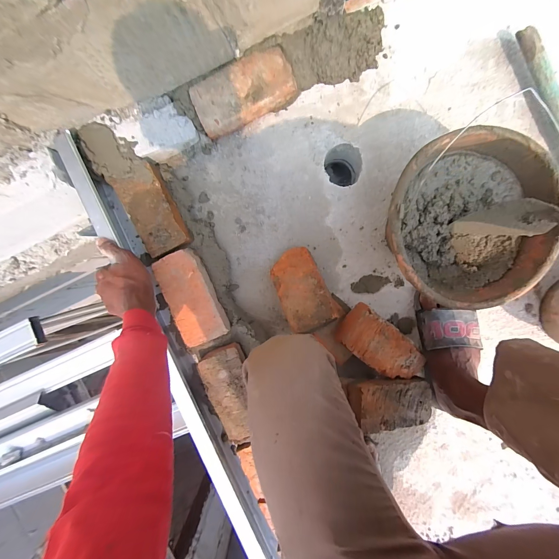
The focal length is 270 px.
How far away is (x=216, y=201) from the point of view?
58.8cm

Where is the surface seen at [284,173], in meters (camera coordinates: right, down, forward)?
(0.011, -0.223, 0.571)

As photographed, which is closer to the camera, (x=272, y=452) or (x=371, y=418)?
(x=272, y=452)

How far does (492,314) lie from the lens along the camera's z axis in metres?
0.575

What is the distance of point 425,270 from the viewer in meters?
0.480

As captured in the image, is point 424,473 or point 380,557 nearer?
point 380,557

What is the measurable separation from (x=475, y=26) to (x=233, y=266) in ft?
2.161

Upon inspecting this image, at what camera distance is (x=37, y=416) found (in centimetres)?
73.0

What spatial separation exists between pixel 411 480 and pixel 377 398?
28.8 cm

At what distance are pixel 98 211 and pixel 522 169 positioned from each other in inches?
27.14

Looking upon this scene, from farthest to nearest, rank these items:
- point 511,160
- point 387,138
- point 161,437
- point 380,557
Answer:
point 387,138, point 511,160, point 380,557, point 161,437

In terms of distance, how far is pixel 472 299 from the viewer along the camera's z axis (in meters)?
0.418

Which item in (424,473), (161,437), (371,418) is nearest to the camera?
(161,437)

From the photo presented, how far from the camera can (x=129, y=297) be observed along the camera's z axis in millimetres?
437

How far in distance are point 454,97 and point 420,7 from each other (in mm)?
176

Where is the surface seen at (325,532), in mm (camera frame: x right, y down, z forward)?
(56, 303, 327)

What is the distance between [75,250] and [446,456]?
1029 millimetres

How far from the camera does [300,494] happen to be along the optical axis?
0.332m

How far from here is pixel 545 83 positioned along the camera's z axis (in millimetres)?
480

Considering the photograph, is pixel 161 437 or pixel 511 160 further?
pixel 511 160

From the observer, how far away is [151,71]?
44.9 cm

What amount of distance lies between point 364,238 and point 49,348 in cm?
164.0

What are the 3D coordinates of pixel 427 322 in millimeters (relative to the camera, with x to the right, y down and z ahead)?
(295, 86, 543)
